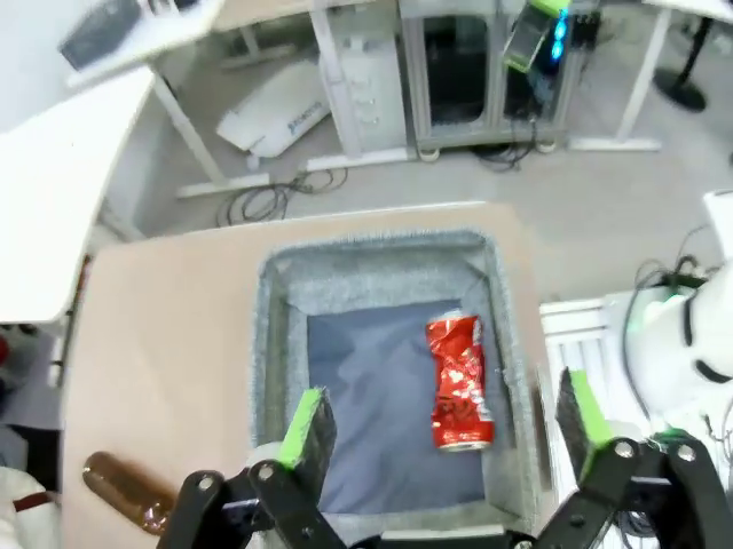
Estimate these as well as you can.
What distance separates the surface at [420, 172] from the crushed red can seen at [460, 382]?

It's about 129.7cm.

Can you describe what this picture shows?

A black gripper with green-edged fingers is over a tan table holding a grey fabric-like bin with a crushed red can inside and a brown bottle beside it, with white tables, cables and equipment in the room around it.

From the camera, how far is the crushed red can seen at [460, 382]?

That's 34.9cm.

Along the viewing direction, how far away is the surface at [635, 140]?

It's 146.4cm away.

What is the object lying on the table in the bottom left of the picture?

It is a brown bottle lying on its side.

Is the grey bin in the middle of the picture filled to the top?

No, most of the grey bin is empty.

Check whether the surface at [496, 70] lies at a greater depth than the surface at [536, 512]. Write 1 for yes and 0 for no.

1

